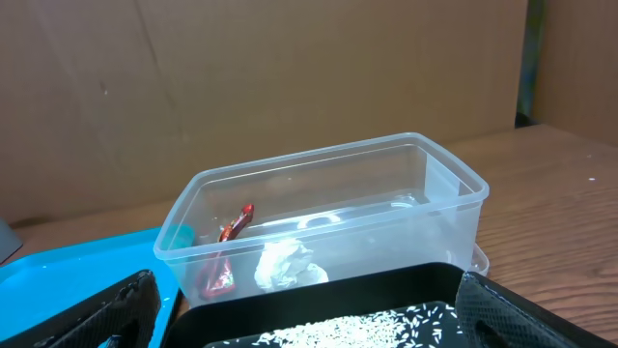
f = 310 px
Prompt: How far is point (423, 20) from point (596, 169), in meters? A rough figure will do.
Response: 0.36

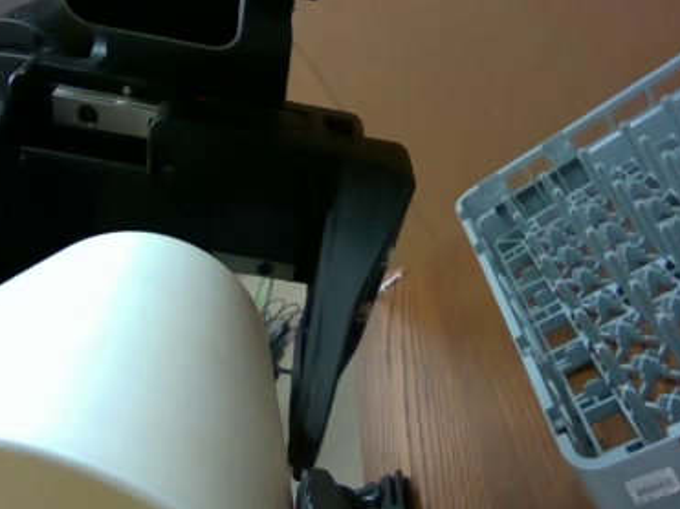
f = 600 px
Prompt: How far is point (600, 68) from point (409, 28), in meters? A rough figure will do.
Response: 0.27

